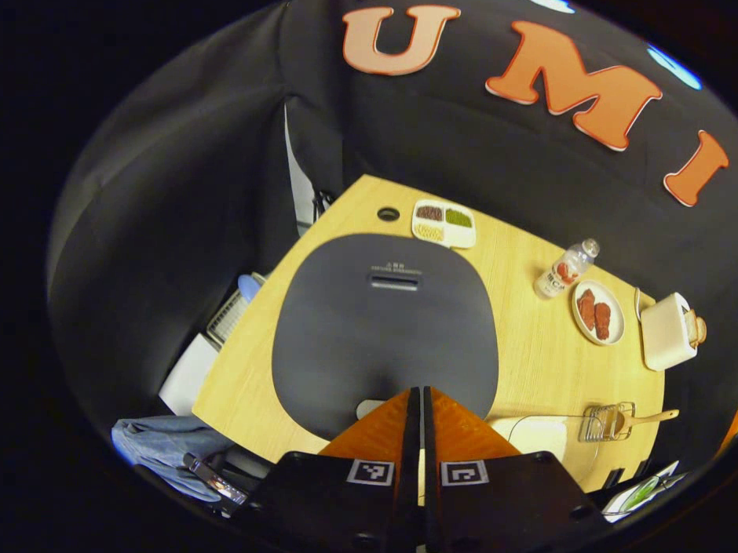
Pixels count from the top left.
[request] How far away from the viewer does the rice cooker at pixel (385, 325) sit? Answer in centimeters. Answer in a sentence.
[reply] In this image, the depth of the rice cooker at pixel (385, 325) is roughly 23.5 centimeters.
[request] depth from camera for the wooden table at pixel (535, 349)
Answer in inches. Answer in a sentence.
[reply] Relative to the camera, the wooden table at pixel (535, 349) sits at a depth of 16.3 inches.
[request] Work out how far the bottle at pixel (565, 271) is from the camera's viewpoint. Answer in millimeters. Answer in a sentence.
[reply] Measured from the camera, the bottle at pixel (565, 271) is 397 millimeters away.
